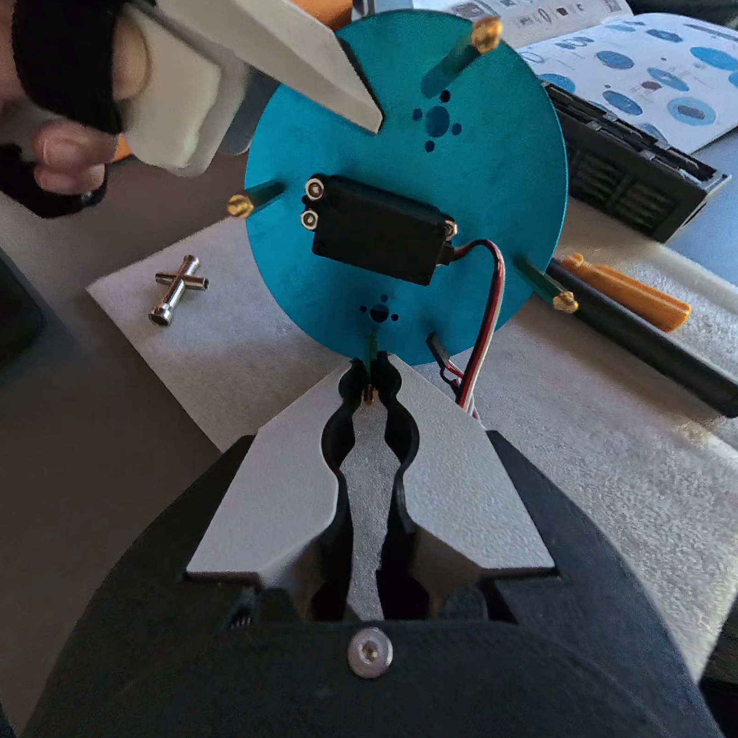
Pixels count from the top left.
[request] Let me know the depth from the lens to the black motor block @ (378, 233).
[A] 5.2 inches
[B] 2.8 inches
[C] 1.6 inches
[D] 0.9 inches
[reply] A
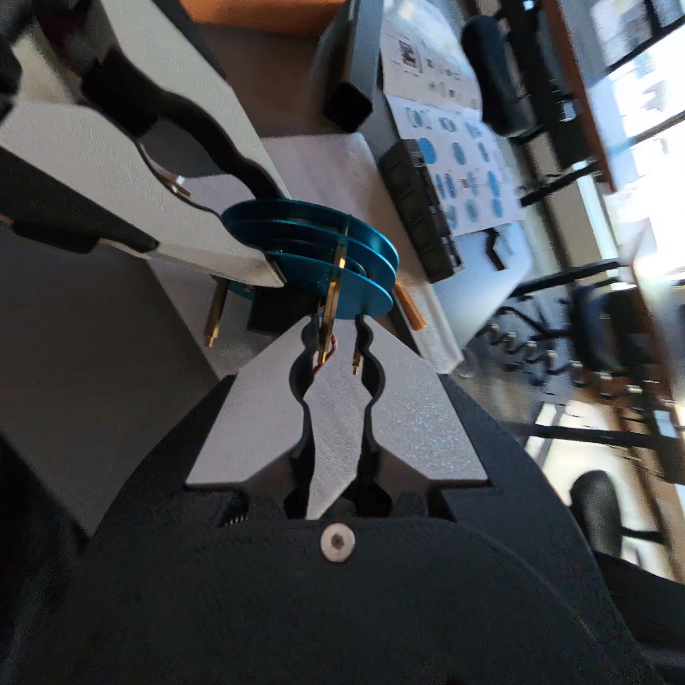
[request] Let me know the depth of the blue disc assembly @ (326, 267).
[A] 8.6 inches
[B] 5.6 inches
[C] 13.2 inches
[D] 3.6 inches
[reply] B
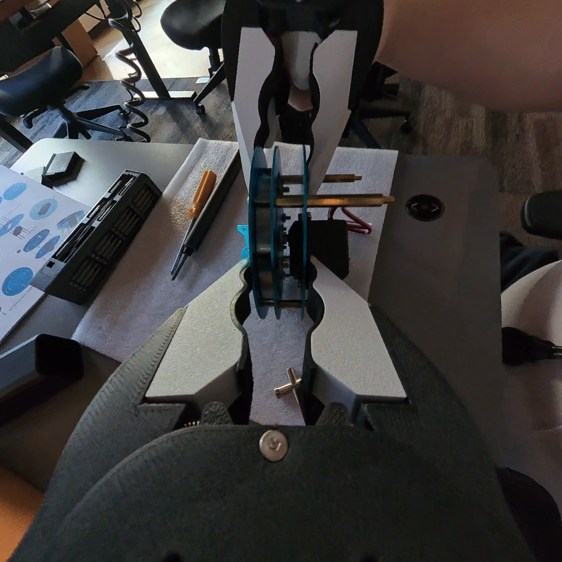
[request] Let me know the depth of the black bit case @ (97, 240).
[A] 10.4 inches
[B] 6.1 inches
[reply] A
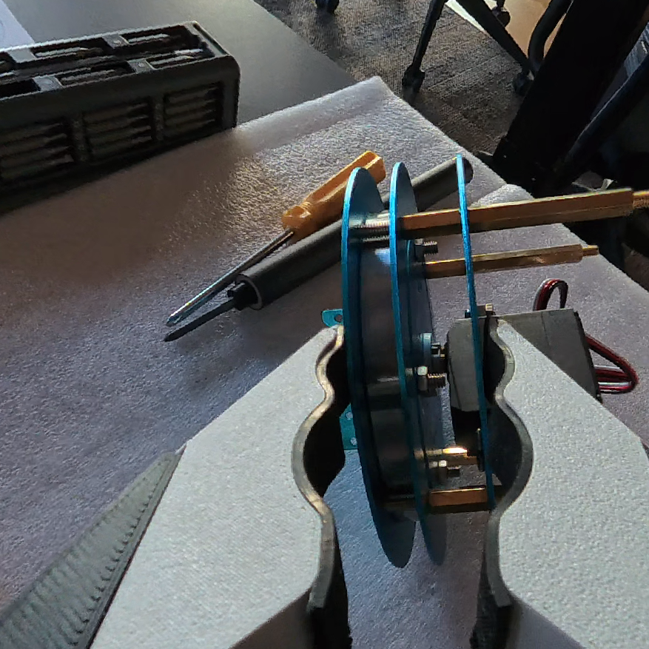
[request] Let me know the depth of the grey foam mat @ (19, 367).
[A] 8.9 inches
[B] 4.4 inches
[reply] A
